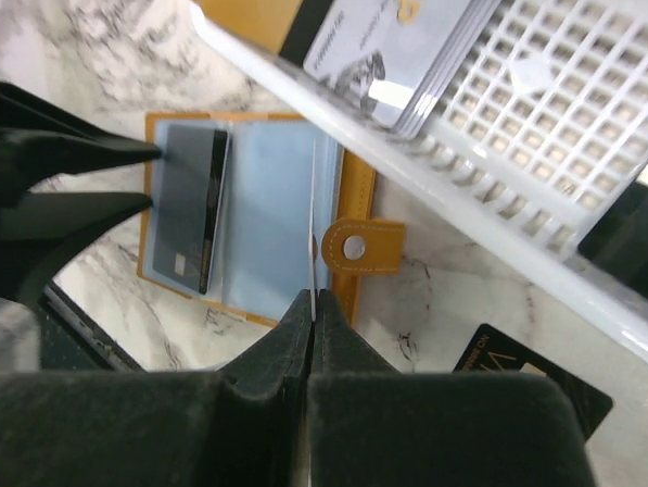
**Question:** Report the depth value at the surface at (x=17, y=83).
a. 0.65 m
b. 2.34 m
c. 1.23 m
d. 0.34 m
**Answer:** d. 0.34 m

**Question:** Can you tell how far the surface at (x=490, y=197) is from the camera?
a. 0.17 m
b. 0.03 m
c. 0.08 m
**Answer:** a. 0.17 m

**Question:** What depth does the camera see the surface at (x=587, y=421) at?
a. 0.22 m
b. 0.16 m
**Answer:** b. 0.16 m

